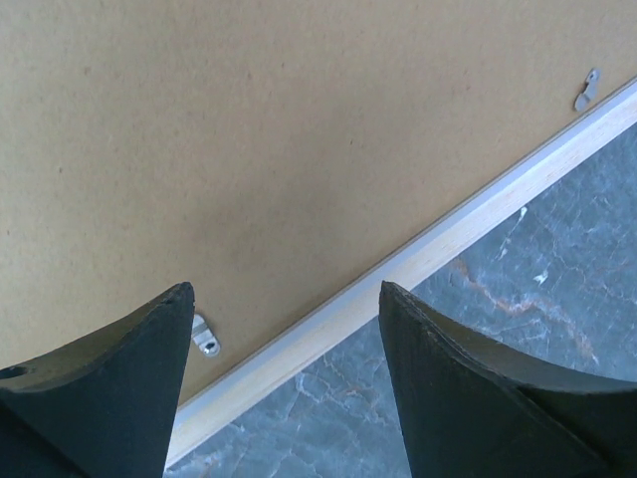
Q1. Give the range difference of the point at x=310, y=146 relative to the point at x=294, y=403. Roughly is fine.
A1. -4cm

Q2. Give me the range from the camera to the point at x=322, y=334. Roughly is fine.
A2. 19cm

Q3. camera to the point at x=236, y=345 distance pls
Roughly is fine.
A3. 19cm

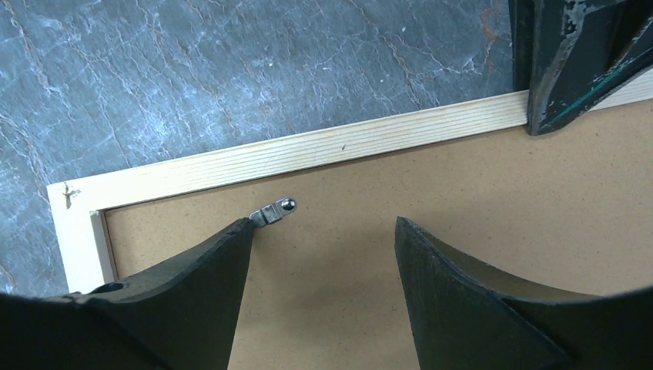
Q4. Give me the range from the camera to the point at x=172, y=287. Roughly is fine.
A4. 7cm

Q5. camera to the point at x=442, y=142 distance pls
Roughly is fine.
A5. 16cm

